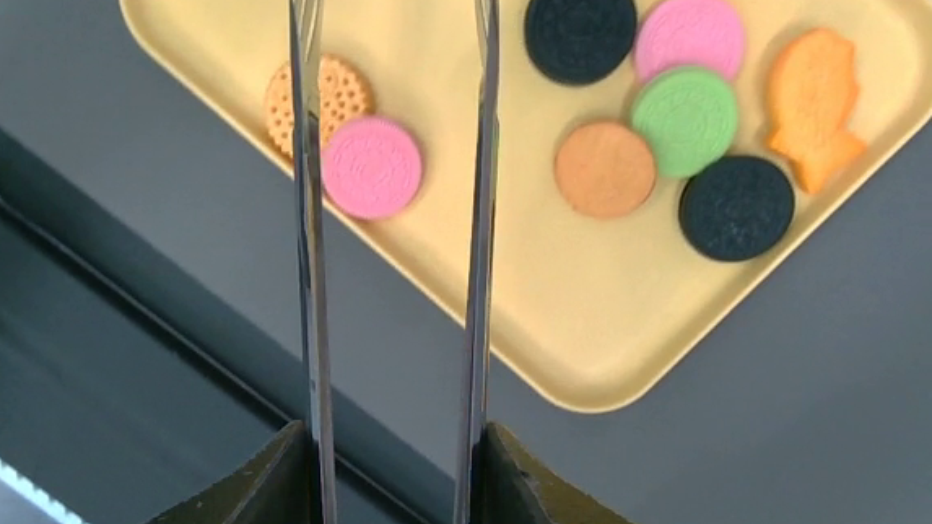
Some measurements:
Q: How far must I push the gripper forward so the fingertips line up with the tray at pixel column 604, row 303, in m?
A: Estimated 0.127 metres.
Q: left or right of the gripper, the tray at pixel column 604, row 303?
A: From what I can see, right.
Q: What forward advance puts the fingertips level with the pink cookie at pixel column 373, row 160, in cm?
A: The pink cookie at pixel column 373, row 160 is 16.3 centimetres ahead.
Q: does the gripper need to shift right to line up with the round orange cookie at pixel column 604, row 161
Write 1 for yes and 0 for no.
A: 1
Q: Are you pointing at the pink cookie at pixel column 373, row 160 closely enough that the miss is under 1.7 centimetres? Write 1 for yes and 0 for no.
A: 0
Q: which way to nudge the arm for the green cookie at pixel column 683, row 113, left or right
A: Confirmed: right.
